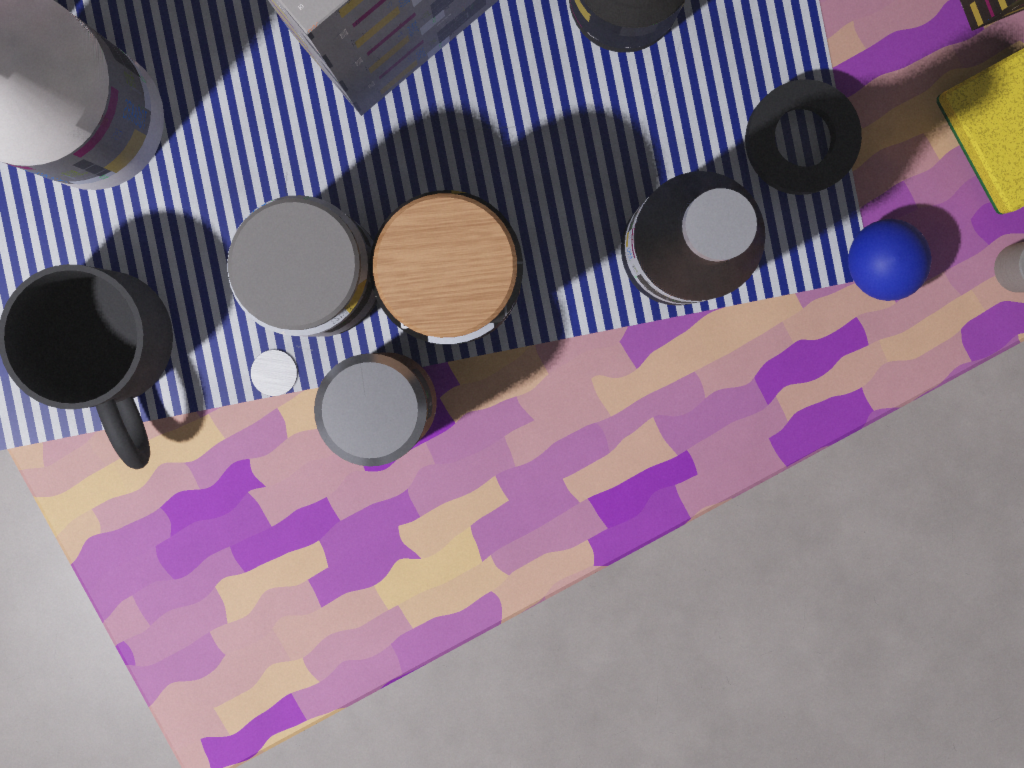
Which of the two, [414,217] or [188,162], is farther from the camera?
[188,162]

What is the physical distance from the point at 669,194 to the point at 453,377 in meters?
0.205

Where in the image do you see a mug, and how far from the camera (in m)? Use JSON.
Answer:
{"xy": [89, 347], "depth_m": 1.096}

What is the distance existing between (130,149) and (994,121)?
0.443 m

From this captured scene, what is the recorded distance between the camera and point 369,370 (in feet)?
3.169

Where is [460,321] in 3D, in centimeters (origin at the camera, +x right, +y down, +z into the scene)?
(-2.4, -2.9, 96.2)

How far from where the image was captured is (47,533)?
1852 mm

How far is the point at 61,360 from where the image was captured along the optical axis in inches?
43.14

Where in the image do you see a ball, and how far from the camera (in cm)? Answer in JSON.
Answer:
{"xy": [889, 259], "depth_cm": 105.6}

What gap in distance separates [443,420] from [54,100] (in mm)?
300

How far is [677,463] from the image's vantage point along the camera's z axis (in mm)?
1102

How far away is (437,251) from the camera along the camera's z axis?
0.962 m

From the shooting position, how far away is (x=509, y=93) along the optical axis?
109.7 cm

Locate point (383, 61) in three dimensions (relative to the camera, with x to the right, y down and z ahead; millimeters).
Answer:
(-62, -155, 995)

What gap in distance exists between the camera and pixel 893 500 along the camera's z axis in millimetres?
1852

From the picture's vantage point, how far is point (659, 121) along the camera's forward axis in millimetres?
1097

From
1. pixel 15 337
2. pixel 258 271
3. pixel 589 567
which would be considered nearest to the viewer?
pixel 258 271

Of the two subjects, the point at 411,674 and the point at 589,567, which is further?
the point at 411,674

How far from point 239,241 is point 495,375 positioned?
0.197m
